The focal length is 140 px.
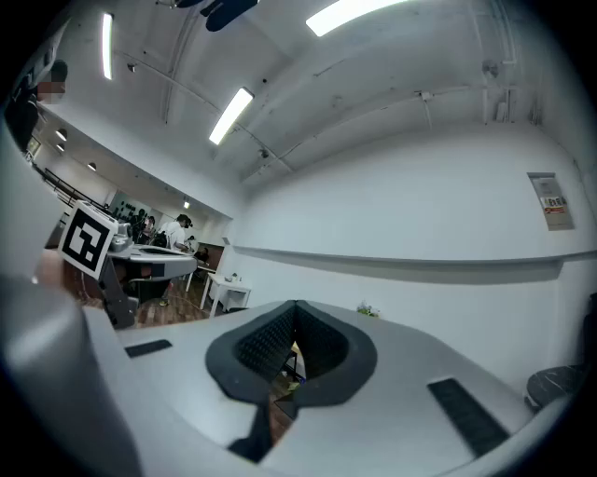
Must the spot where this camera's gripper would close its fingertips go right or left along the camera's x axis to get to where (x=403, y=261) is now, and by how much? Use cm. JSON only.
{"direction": "right", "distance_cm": 86.6}

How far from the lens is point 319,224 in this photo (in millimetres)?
1675

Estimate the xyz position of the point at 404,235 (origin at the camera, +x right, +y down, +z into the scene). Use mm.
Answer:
(877, 2, 1011)

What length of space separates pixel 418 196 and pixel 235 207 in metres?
3.598

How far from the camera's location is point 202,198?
2760 mm

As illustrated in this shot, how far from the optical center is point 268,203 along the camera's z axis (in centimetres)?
277.6

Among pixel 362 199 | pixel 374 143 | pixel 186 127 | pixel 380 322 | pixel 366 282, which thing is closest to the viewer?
pixel 380 322

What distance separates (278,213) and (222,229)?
2.170 m

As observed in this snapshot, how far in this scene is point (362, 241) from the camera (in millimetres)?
1244

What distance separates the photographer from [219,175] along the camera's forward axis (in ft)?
9.843

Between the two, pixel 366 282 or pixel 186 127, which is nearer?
pixel 366 282

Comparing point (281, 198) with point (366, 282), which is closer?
point (366, 282)

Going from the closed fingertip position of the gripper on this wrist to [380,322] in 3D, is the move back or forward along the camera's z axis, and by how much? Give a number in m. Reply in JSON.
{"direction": "back", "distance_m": 0.037}

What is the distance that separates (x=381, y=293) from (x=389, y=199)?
2.890 feet

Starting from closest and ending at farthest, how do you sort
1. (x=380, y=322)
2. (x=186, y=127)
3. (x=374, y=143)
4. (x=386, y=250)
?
(x=380, y=322) → (x=386, y=250) → (x=374, y=143) → (x=186, y=127)

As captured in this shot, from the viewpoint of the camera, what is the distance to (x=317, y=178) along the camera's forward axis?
206.8 centimetres

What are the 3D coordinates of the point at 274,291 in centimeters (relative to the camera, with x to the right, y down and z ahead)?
(-34.9, 80.8, 192.4)

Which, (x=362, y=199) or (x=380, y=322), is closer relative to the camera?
(x=380, y=322)

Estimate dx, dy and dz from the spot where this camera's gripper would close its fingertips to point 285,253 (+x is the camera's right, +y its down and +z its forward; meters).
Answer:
(-0.191, 0.232, 1.993)

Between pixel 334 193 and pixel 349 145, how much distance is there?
85.0cm

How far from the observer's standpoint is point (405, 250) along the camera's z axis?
966 mm

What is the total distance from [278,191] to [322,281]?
6.403 ft

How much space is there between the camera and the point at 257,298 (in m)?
2.082

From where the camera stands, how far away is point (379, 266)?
1.200 metres

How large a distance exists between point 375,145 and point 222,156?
3.073 meters

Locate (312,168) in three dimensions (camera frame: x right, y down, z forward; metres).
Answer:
(0.224, -1.156, 2.281)

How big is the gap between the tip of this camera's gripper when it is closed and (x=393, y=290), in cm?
131.2
